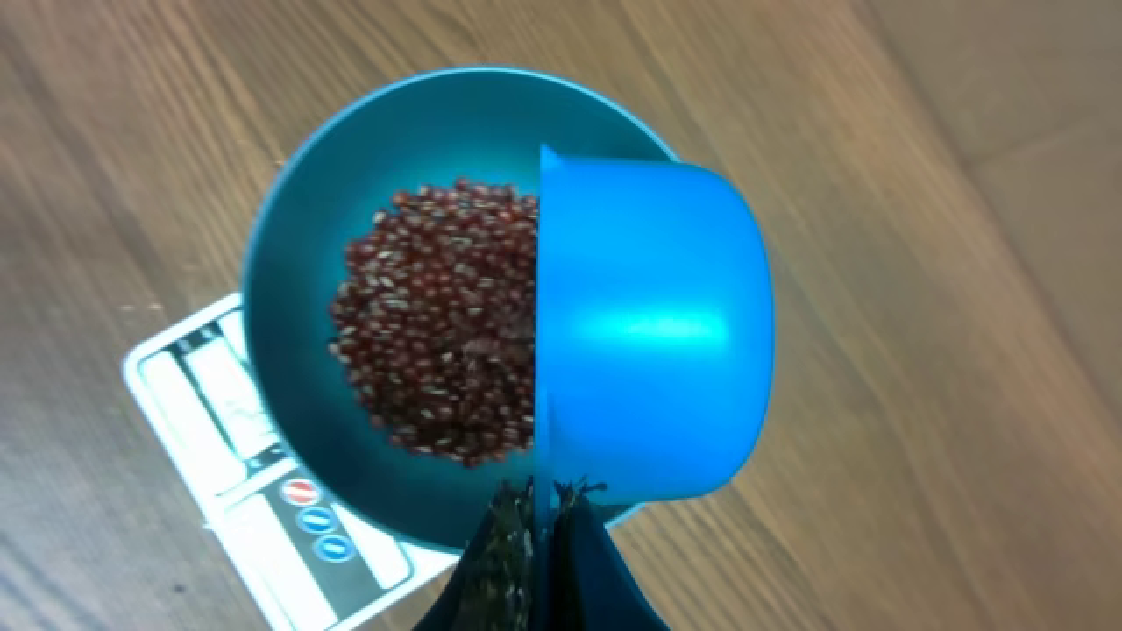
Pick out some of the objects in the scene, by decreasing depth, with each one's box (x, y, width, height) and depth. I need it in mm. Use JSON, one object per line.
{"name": "white kitchen scale", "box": [123, 294, 335, 337], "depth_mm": 246}
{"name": "teal bowl", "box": [242, 67, 435, 485], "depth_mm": 226}

